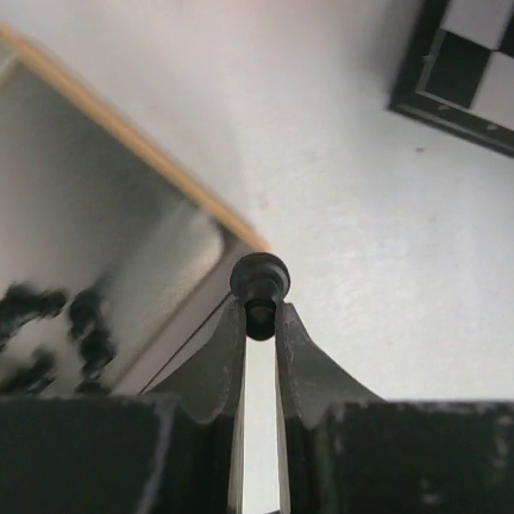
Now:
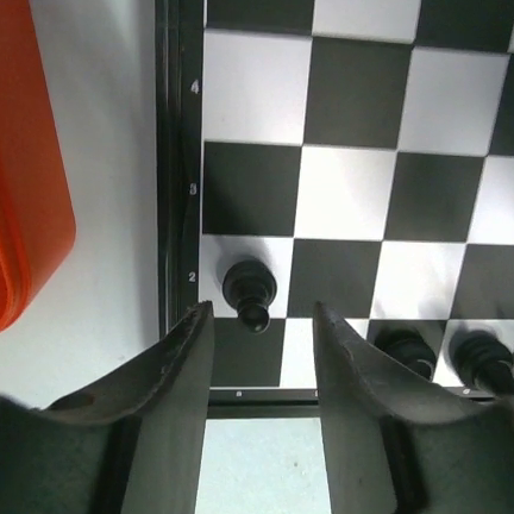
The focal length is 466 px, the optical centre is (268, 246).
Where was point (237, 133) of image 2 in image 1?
out of view
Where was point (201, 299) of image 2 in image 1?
[449, 12]
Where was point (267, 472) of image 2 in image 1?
[410, 220]
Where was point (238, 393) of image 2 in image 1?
[440, 106]
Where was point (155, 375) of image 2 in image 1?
on the gripper
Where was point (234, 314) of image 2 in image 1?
[461, 33]
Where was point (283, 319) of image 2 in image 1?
[490, 51]
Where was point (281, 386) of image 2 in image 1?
[471, 110]
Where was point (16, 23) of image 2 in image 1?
out of view
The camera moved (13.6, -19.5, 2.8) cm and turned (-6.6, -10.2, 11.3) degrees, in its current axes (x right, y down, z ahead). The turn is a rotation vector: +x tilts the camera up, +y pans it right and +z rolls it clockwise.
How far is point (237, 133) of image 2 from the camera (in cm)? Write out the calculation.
Match in image 1: out of view, so can't triangulate
Depth by eye ≈ 16.3 cm
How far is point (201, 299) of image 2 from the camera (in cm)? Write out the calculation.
Match in image 1: (449, 12)
Lens distortion: small
Corrected for the turn = (449, 12) rotated by (6.6, 10.2, -11.3) degrees = (505, -130)
Disparity in y = -130 - 299 = -429 px
Pixels from centre = -130 - 246 = -376 px
Depth = (focal length * move down - pixels from centre * move ahead) / disparity = (466 * (-19.5) - (-376) * 2.8) / (-429) = (-9087 - (-1052.8)) / (-429) = -8034.2 / (-429) = 18.7 cm
